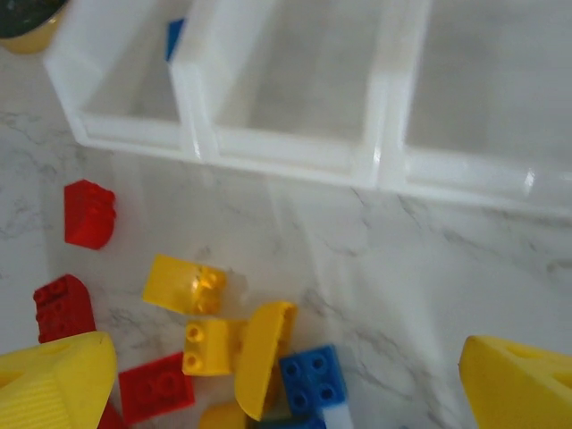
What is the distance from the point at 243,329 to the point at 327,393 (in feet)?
0.217

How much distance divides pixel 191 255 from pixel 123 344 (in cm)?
8.2

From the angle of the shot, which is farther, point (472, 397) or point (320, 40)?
point (320, 40)

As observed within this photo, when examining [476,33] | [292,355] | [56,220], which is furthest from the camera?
[56,220]

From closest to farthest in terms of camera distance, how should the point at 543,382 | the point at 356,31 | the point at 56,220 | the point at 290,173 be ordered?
the point at 543,382
the point at 290,173
the point at 356,31
the point at 56,220

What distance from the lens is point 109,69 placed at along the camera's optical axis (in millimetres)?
290

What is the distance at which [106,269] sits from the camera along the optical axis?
28.0cm

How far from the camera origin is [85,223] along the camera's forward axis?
0.262 meters

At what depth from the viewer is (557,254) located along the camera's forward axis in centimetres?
19.9

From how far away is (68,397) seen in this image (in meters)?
0.076

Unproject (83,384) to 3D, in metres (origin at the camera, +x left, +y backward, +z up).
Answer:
(0.047, -0.081, -0.039)

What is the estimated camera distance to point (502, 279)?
203 millimetres

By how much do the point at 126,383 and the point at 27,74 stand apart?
352mm

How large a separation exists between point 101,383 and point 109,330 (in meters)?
0.201

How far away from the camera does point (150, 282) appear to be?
0.752ft

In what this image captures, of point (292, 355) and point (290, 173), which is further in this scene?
point (290, 173)

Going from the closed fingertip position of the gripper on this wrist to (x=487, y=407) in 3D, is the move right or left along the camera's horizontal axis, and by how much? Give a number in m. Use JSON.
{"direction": "right", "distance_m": 0.047}

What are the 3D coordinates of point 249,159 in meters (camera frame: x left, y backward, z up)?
(0.024, -0.231, 0.038)

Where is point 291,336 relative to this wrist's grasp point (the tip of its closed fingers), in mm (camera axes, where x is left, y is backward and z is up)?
(-3, -133, -41)

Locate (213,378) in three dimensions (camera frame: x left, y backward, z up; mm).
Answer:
(48, -232, -107)

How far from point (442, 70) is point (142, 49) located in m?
0.257

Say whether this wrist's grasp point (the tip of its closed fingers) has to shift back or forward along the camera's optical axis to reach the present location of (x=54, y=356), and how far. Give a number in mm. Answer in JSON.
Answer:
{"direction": "back", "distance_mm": 18}

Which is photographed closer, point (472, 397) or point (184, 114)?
point (472, 397)

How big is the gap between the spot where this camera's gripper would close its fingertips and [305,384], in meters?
0.119

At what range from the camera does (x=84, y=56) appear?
26.8 cm

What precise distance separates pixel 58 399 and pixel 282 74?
0.263 metres

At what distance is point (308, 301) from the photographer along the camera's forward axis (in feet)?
0.753
